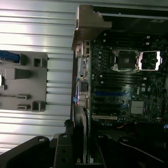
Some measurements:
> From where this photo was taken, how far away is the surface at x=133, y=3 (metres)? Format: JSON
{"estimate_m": 0.493}
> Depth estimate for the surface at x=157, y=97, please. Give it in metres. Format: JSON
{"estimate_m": 0.509}
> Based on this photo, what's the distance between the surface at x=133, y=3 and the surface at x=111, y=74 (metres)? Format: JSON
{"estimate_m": 0.256}
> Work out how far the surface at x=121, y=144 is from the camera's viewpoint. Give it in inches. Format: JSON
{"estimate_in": 3.9}
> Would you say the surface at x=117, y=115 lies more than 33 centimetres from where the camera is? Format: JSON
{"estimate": true}
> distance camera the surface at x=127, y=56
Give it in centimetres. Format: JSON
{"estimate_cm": 48.7}
